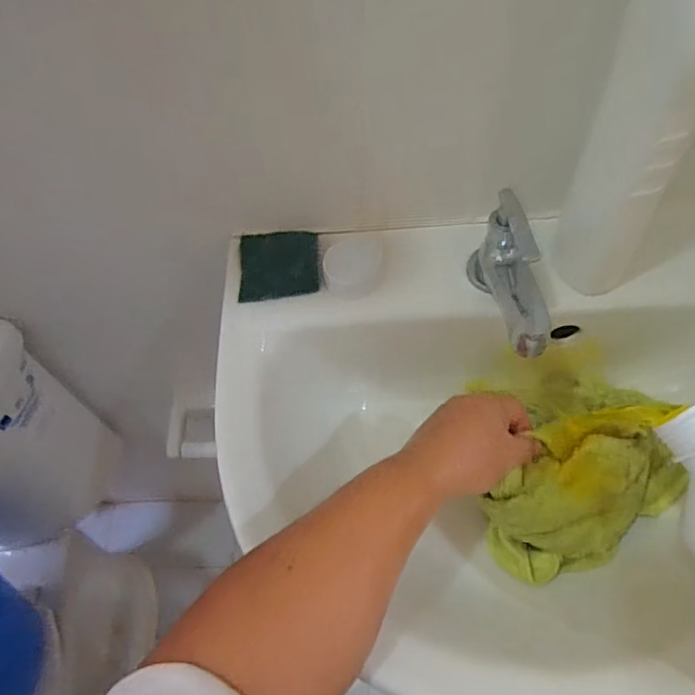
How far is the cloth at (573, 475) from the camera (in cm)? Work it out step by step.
Edges: (497, 564), (680, 406)
Actual span: about 19.1 cm
Span in pixels = sqrt((680 - 497)^2 + (564 - 406)^2) = 242 px
Focal length: about 540 px
Depth = focal length * actual span / span in pixels = 540 * 19.1 / 242 = 42.6 cm
